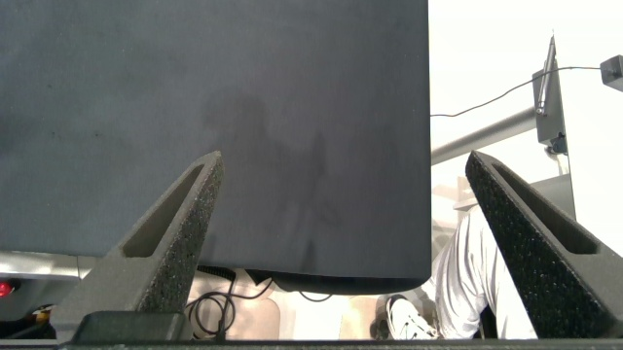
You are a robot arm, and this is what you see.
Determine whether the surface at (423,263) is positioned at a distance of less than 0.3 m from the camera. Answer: no
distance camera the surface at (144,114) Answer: about 0.306 m
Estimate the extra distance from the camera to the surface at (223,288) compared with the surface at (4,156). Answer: about 0.702 m
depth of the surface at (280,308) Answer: about 1.003 m
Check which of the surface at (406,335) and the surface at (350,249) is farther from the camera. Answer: the surface at (406,335)
